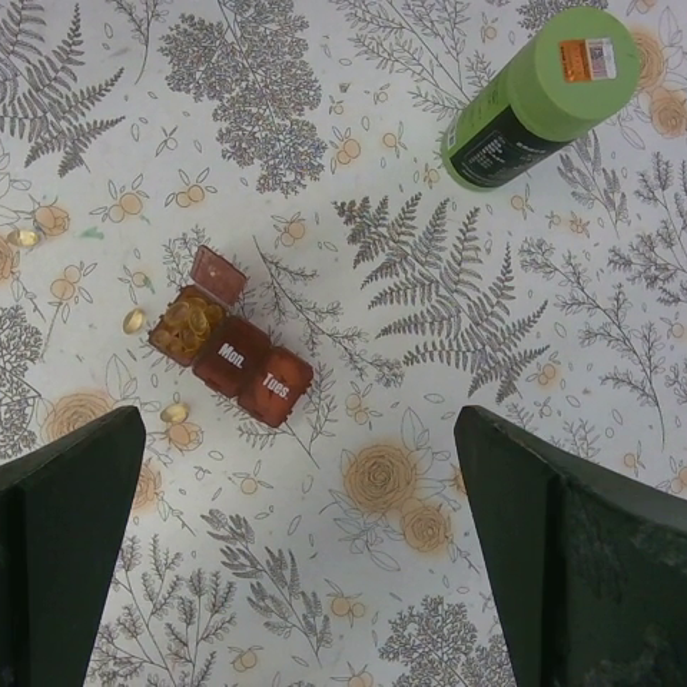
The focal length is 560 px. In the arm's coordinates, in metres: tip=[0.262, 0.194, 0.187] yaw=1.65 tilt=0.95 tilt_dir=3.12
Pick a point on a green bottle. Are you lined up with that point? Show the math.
Green bottle: pixel (574, 75)
Going straight down, the gripper lands at: (260, 407)
Offset right in the image ≈ 0.129 m
Offset up in the image ≈ 0.142 m
Image right, in the arm's axes = (cos(yaw), sin(yaw)) = (cos(1.65), sin(1.65)) = (-0.079, 0.997)
Image up, in the arm's axes = (-sin(yaw), cos(yaw)) = (-0.997, -0.079)
Move = offset right · image right + offset up · image up = 0.129 · (-0.079, 0.997) + 0.142 · (-0.997, -0.079) = (-0.152, 0.117) m
Target = tip + move = (0.262, 0.194) + (-0.152, 0.117) = (0.110, 0.311) m
Length of the move = √((-0.152)² + 0.117²) = 0.192 m
Lined up (within 0.02 m)? 0.192 ≥ 0.02, so no
